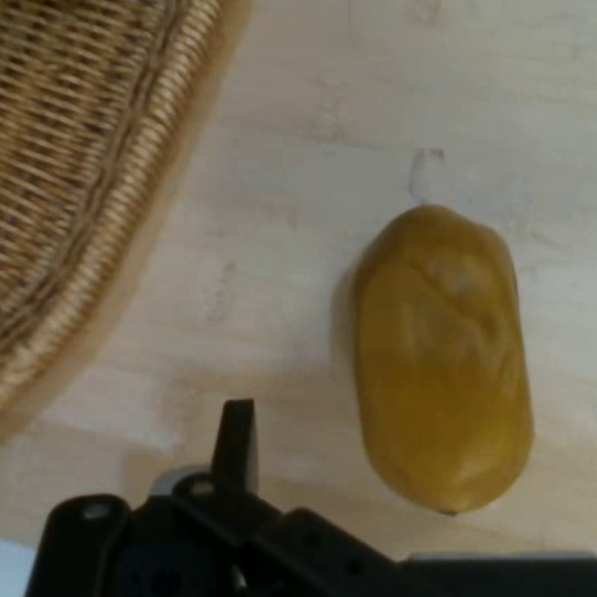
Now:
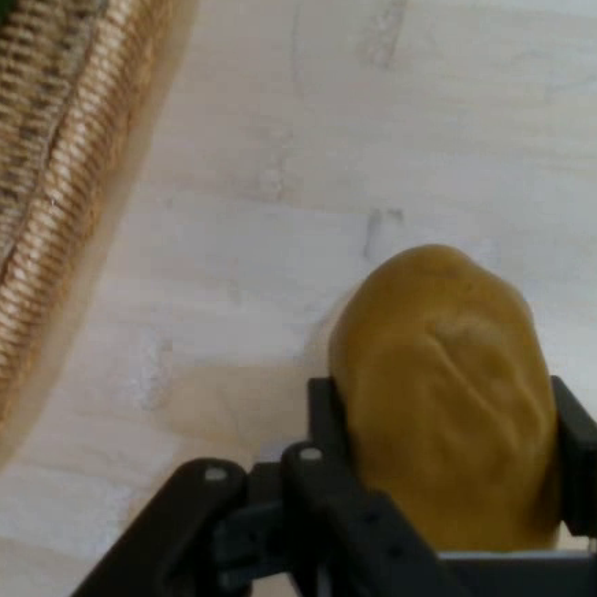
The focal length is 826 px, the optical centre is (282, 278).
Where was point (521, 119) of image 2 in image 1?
[550, 72]
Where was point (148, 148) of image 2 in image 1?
[218, 94]
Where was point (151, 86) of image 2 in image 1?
[222, 40]
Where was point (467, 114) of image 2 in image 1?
[502, 67]
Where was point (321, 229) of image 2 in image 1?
[370, 166]
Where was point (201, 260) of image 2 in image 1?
[263, 192]
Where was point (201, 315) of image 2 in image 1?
[262, 240]
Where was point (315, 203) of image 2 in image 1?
[366, 143]
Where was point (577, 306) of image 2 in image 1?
[595, 234]
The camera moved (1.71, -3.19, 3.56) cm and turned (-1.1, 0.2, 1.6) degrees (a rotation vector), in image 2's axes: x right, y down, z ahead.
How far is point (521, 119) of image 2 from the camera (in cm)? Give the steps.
In image 1: (550, 72)
Lens distortion: small
Corrected for the turn = (550, 72) rotated by (1.1, -0.2, -1.6) degrees = (542, 48)
Shift in y = 48 - 119 = -71 px
Pixels from centre = 48 - 278 = -230 px
Depth = (focal length * move down - pixels from centre * move ahead) / shift = (826 * (-3.19) - (-230) * 3.56) / (-71) = (-2634.94 - (-818.8)) / (-71) = -1816.14 / (-71) = 25.6 cm
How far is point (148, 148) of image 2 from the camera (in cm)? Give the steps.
In image 1: (218, 94)
Lens distortion: small
Corrected for the turn = (218, 94) rotated by (1.1, -0.2, -1.6) degrees = (209, 79)
Shift in y = 79 - 148 = -69 px
Pixels from centre = 79 - 278 = -199 px
Depth = (focal length * move down - pixels from centre * move ahead) / shift = (826 * (-3.19) - (-199) * 3.56) / (-69) = (-2634.94 - (-708.44)) / (-69) = -1926.5 / (-69) = 27.9 cm
